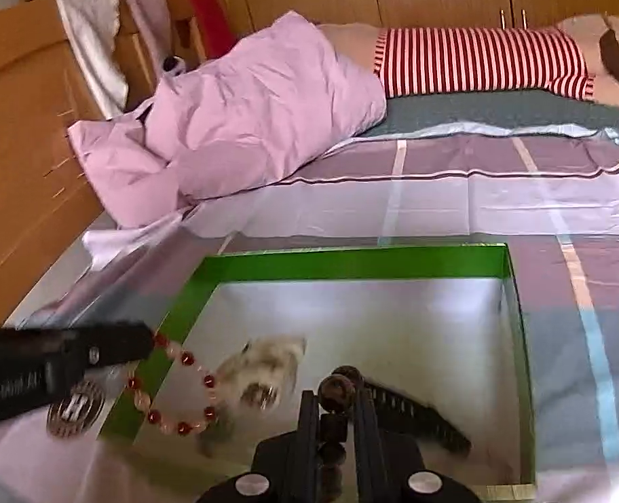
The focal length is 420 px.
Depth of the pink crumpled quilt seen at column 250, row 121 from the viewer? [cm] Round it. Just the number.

65

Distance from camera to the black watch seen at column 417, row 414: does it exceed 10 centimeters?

Yes.

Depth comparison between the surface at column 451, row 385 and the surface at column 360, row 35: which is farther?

surface at column 360, row 35

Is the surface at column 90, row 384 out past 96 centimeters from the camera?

No.

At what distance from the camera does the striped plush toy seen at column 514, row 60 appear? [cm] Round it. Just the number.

83

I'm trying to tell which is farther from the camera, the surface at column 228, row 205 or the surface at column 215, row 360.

surface at column 228, row 205

